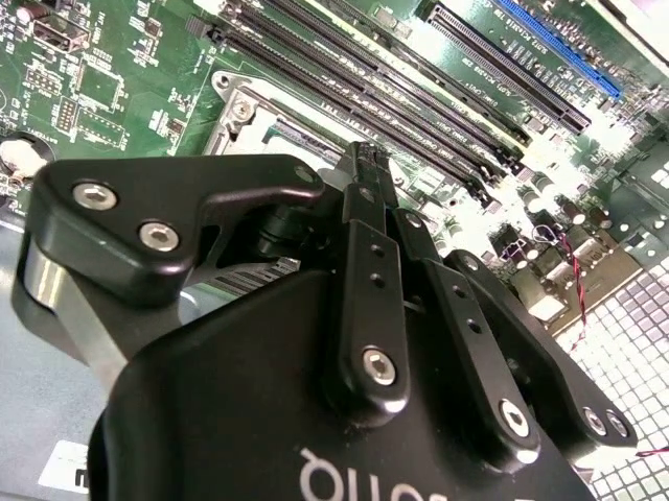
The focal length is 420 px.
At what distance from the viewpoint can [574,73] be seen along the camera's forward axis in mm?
179

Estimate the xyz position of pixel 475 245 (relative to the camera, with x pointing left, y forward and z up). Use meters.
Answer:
(-0.080, 0.233, 0.002)

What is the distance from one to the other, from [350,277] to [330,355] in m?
0.020

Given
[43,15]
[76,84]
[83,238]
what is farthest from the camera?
[76,84]

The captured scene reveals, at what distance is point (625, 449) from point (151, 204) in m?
0.111

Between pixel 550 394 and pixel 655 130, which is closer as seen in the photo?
pixel 550 394

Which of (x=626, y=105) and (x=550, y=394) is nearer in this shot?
(x=550, y=394)

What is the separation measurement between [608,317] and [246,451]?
0.695 ft

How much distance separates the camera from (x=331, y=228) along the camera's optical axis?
4.63 inches

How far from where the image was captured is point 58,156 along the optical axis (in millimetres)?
196

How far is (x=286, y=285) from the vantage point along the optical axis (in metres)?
0.087

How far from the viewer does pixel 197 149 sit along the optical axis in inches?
7.72

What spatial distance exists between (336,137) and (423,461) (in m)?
0.153

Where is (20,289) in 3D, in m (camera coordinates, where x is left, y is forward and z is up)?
(0.063, 0.082, -0.008)

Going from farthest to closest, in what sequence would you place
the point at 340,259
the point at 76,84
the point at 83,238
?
the point at 76,84
the point at 340,259
the point at 83,238

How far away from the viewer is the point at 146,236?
0.240 feet

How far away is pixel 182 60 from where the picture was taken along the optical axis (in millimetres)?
172

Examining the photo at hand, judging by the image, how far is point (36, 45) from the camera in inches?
6.60

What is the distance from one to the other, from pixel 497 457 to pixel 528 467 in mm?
11

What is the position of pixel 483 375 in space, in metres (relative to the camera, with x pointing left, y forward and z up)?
(-0.029, 0.078, -0.024)

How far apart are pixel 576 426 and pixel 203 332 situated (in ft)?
0.261

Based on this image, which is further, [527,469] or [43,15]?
[43,15]

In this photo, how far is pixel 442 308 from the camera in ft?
0.306
